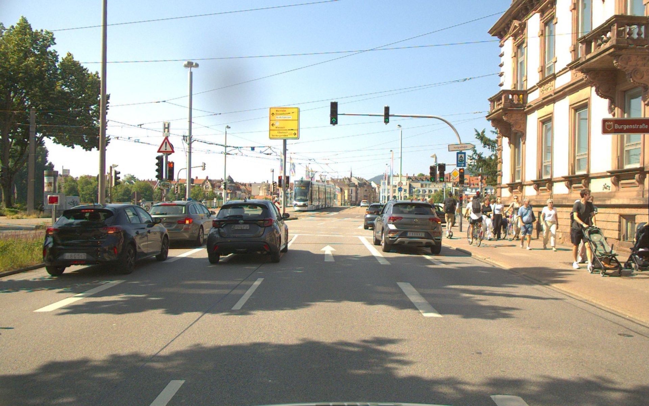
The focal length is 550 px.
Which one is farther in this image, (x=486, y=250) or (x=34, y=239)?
(x=486, y=250)

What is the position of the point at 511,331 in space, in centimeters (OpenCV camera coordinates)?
(221, 152, 662)

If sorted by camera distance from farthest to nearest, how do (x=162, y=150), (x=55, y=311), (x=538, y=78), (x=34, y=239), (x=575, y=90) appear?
(x=162, y=150), (x=538, y=78), (x=575, y=90), (x=34, y=239), (x=55, y=311)

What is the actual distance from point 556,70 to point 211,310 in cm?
1871

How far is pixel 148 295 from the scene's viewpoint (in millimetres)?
8884

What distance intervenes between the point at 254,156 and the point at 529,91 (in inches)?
1020

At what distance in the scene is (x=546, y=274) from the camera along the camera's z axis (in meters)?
12.0

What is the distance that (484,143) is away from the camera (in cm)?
3484

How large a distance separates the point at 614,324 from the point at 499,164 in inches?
865

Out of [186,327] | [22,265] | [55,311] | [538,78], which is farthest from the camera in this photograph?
[538,78]

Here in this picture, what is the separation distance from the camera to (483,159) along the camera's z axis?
3358cm

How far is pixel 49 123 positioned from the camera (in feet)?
131

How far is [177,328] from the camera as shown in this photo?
6.60 metres

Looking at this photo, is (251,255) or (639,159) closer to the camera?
(251,255)

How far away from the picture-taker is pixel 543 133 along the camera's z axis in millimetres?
23010

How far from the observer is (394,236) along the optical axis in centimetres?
1599

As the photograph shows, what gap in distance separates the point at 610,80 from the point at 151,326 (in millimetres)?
15754

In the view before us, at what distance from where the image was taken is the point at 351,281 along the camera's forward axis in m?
10.3

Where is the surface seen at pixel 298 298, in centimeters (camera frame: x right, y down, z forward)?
(-49, 147, 853)

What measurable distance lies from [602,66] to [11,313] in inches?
655

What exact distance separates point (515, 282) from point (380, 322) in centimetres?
512

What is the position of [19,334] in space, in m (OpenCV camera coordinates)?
(-3.63, 1.50, 6.38)

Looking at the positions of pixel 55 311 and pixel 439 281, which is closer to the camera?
pixel 55 311
